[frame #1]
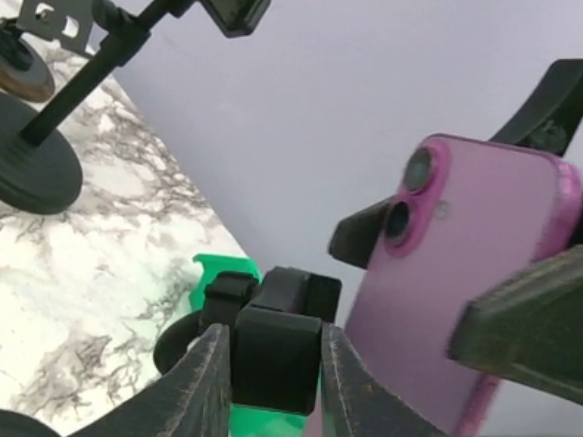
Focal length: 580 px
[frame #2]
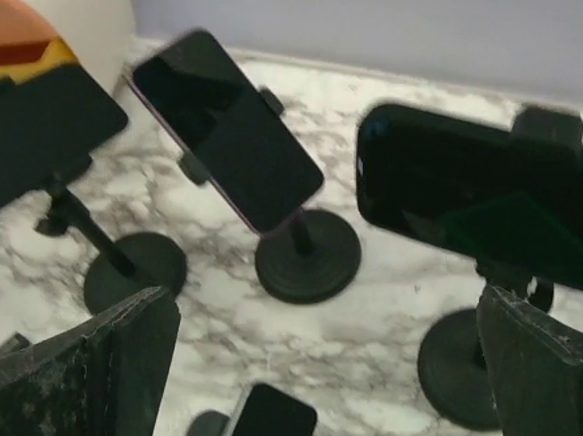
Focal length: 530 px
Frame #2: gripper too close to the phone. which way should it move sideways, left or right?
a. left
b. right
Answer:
b. right
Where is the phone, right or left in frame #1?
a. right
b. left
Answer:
a. right
